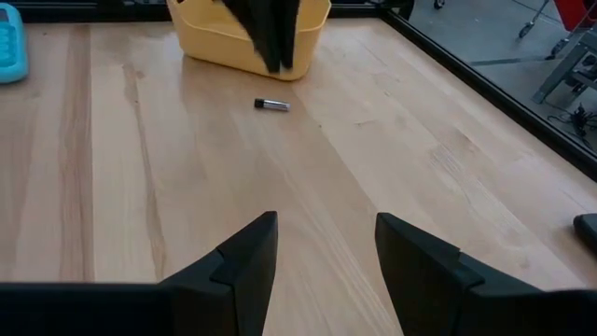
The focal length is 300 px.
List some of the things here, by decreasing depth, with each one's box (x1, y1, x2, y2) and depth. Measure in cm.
- small black silver cylinder: [255, 98, 290, 111], 35.9 cm
- black plastic object: [573, 214, 597, 255], 28.6 cm
- black plastic object: [222, 0, 299, 73], 23.0 cm

